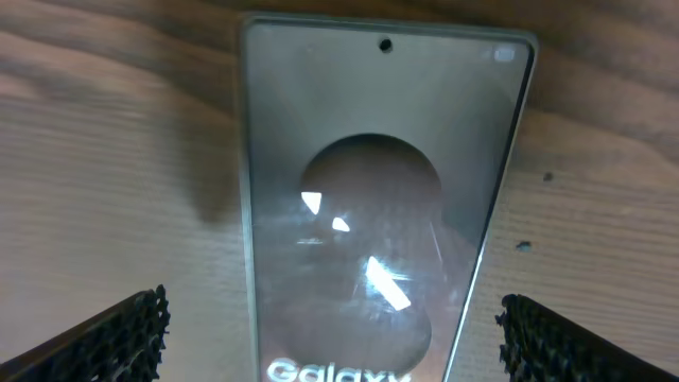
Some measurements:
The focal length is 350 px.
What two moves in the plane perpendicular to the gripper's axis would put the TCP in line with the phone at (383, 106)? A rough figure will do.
Move the gripper 1 centimeter to the right and 5 centimeters up.

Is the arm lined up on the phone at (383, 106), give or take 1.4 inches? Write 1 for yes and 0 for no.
0

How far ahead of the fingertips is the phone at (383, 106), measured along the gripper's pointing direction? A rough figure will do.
3 centimeters more.

